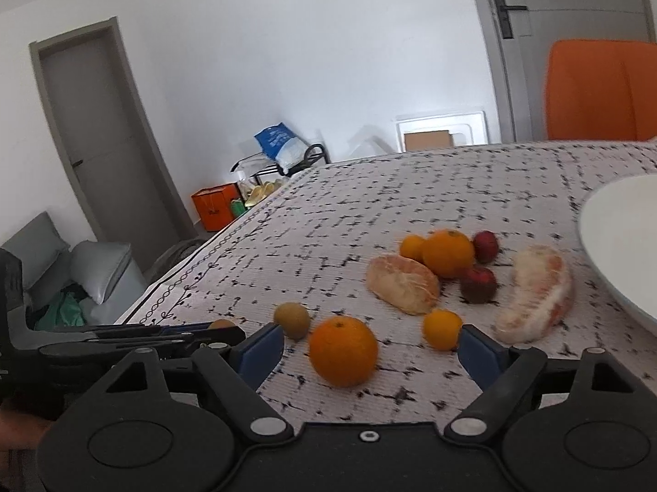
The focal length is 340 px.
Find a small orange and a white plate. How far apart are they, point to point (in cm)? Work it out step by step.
Small orange: at (442, 325), depth ≈ 19.2 cm
White plate: at (653, 235), depth ≈ 20.4 cm
Gap across the image ≈ 19.3 cm
Depth gap = 20.4 - 19.2 = 1.2 cm
Distance = √(gap across the image² + depth gap²) = √(19.3² + 1.2²) = 19.3 cm
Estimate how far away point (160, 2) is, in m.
1.67
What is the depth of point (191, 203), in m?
2.56
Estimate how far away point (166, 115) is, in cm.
222.9
